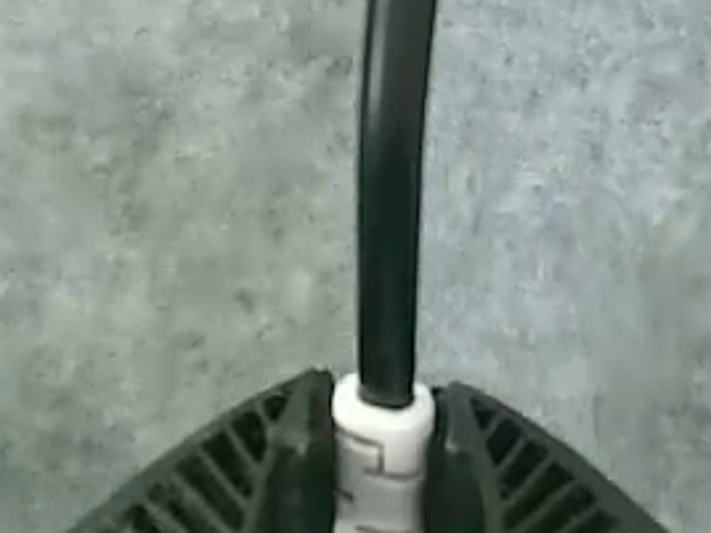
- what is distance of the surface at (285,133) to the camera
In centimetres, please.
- Around 20.6 centimetres.
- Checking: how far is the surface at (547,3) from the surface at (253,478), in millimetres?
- Around 118 millimetres.
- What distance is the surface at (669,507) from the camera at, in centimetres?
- Around 18.5 centimetres.
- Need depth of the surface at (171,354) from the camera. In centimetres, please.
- Around 20.4 centimetres.
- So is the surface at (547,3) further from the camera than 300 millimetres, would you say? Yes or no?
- No.
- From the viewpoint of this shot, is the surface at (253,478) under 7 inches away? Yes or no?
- Yes.
